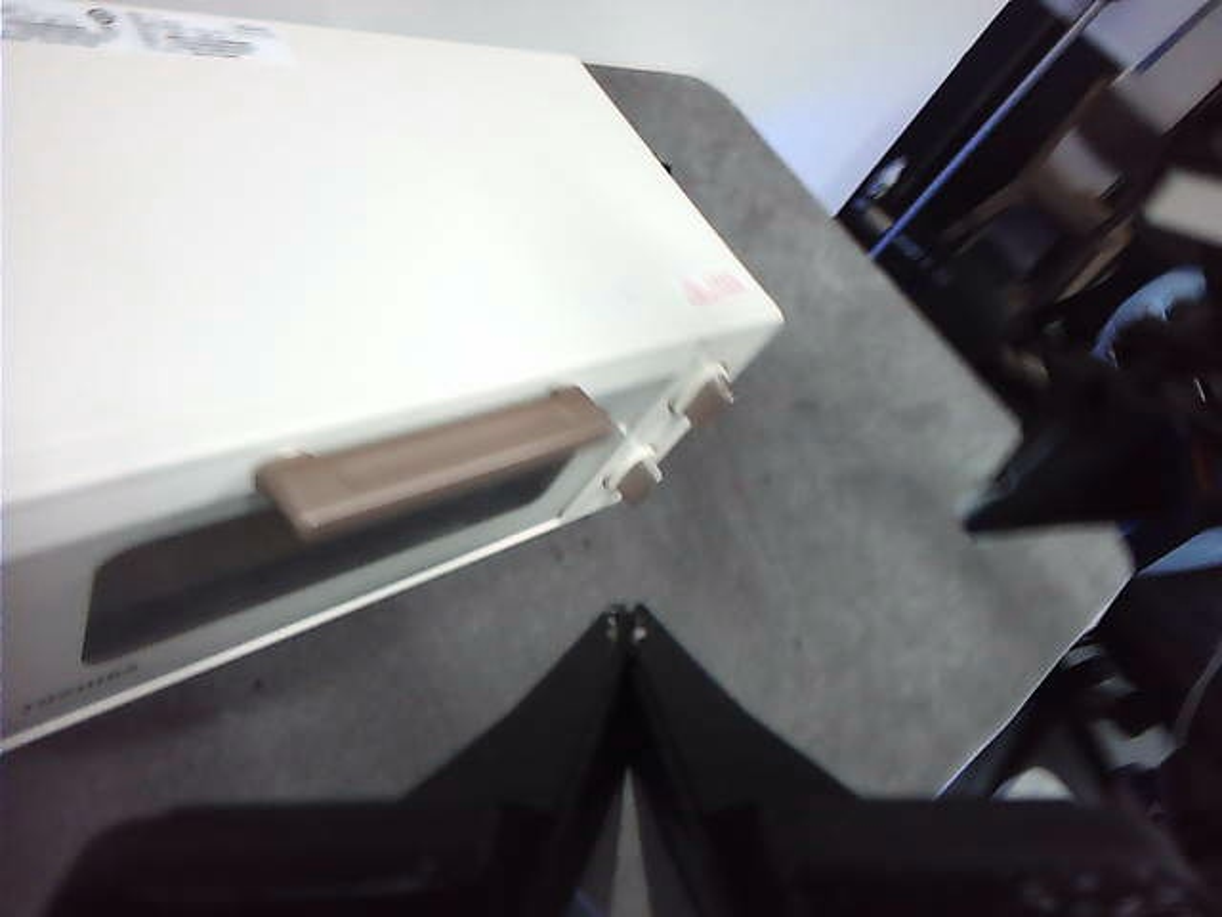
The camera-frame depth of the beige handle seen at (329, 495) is 0.260 metres.
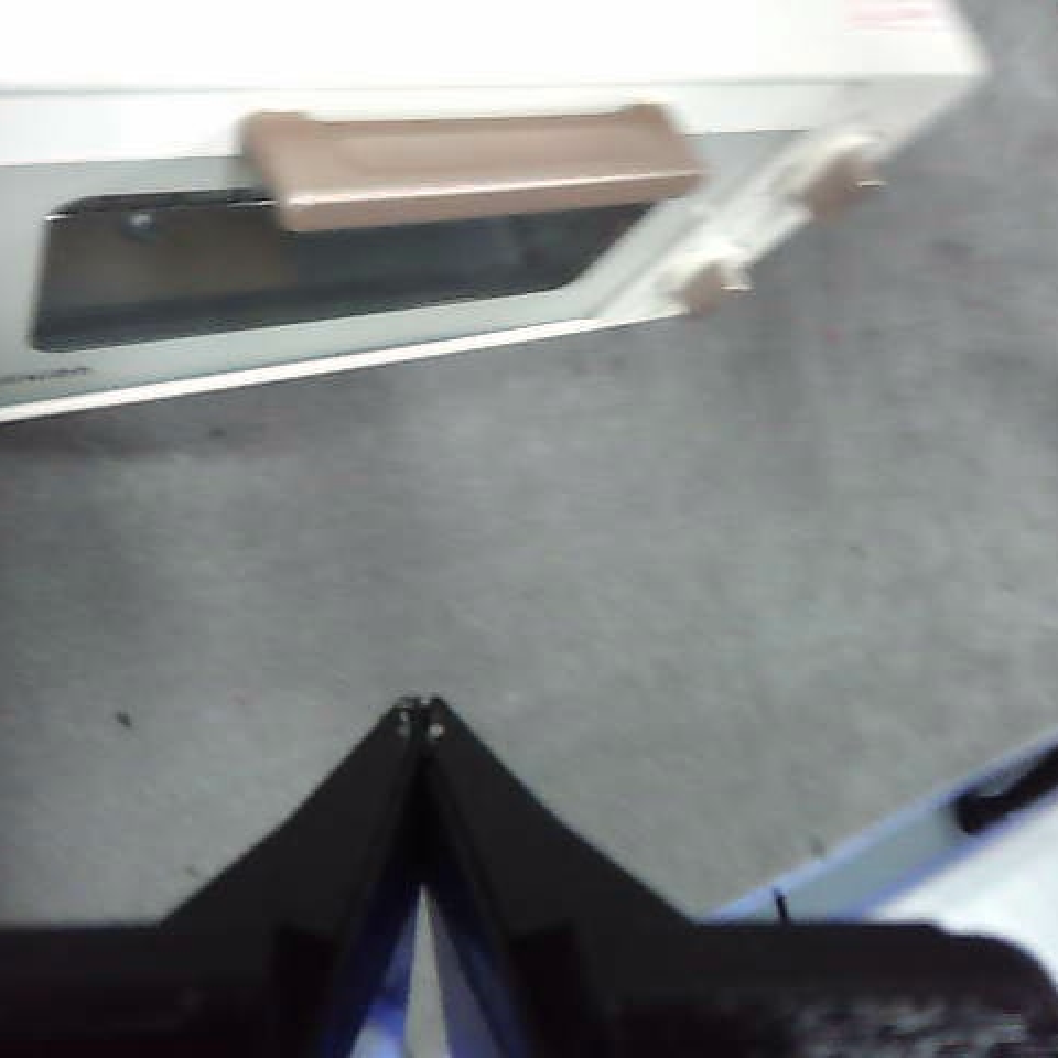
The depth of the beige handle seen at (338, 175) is 0.231 metres.
